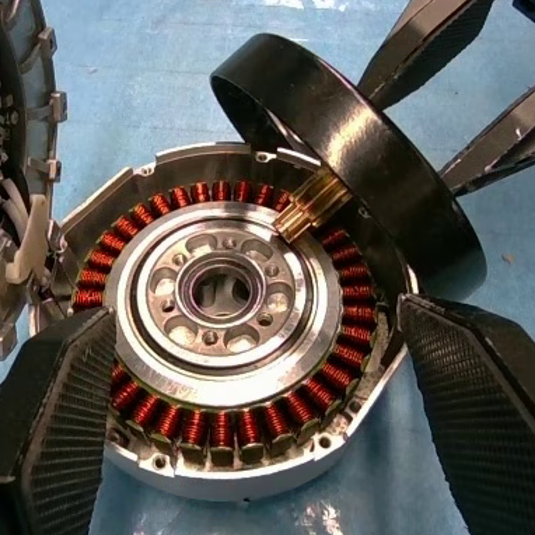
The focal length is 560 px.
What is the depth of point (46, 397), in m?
0.074
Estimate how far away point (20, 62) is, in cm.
11.6
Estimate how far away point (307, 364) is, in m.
0.121
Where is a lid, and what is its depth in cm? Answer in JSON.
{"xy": [282, 97], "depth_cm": 11.2}
